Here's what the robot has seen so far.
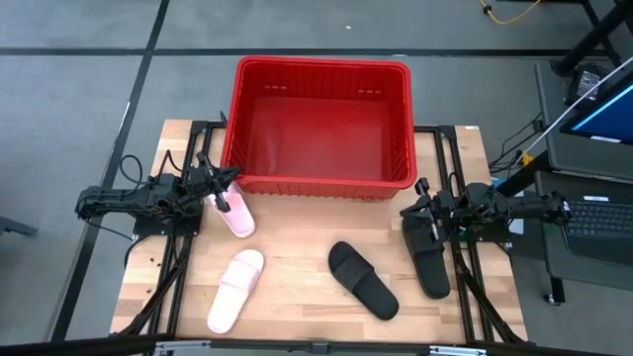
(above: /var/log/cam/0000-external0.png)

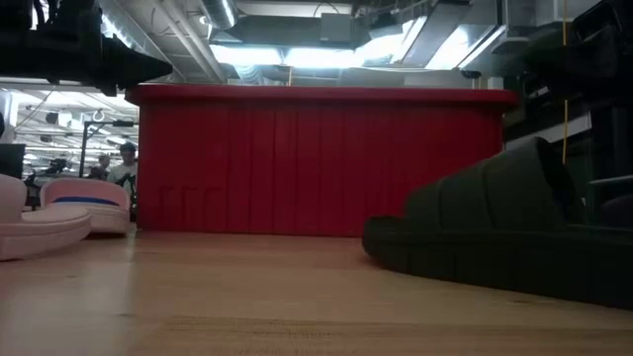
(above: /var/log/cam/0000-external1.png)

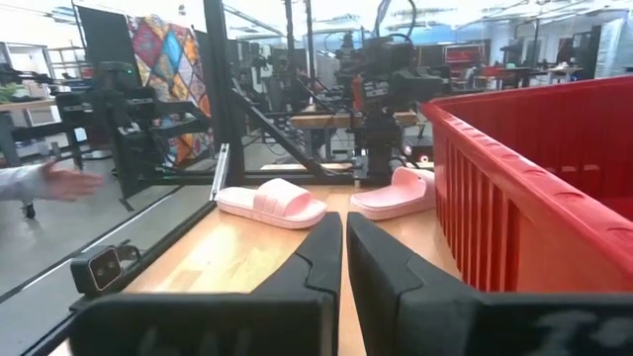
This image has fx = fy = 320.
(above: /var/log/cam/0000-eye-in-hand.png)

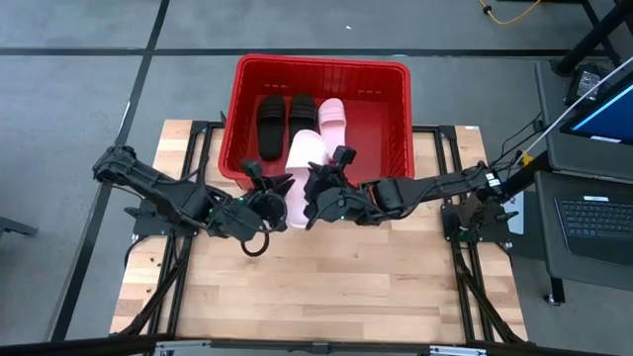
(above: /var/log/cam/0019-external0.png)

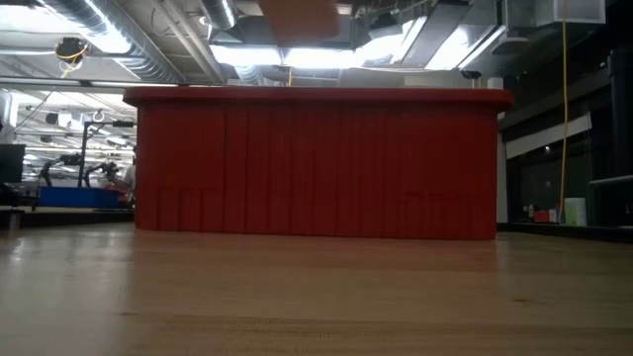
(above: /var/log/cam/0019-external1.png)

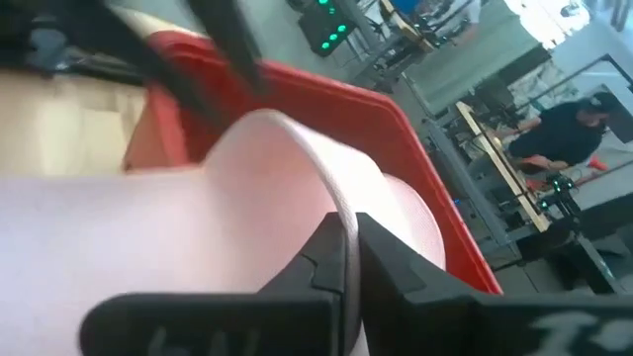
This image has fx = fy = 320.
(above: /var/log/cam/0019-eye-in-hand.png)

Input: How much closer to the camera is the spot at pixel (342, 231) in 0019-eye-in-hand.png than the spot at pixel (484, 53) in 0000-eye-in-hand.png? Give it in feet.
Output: 15.5
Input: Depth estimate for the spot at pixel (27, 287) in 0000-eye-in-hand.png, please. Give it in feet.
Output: 6.1
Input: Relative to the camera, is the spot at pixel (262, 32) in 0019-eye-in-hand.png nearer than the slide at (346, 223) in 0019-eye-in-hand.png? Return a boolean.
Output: false
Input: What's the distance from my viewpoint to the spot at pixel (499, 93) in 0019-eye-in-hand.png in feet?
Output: 11.3
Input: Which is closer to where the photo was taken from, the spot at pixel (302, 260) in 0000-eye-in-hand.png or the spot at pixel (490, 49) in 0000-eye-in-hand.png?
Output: spot at pixel (302, 260) in 0000-eye-in-hand.png
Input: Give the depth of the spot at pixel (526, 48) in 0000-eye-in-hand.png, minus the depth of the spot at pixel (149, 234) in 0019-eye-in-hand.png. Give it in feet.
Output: 15.7
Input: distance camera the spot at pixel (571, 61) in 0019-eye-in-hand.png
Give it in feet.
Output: 12.0
